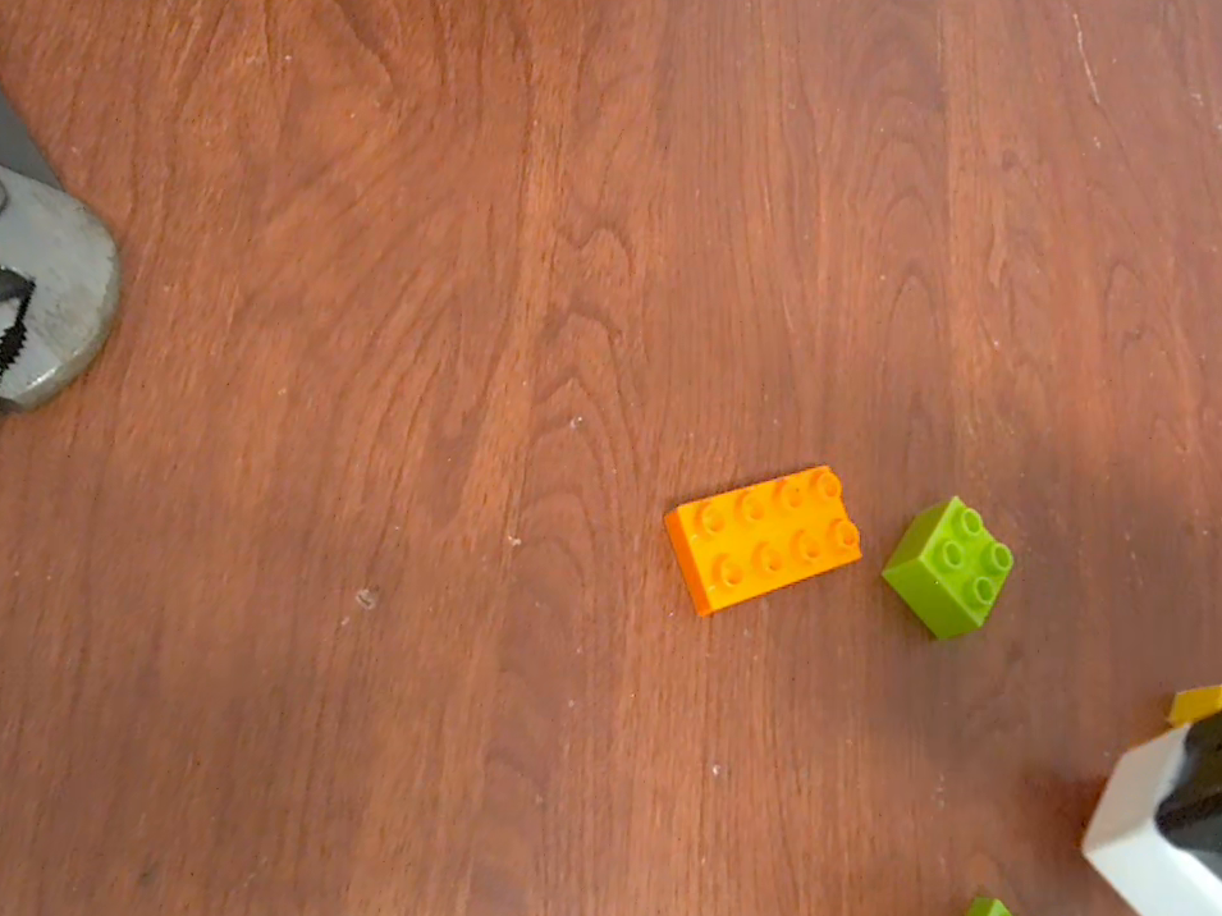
Q: The small lime green brick at <948, 567> would fall on which page of a book spread, left or right, if the image is printed as-is?
A: right
Q: Which side edge, left or right, could the small lime green brick at <948, 567> reach only after the longer sideways trip?
A: left
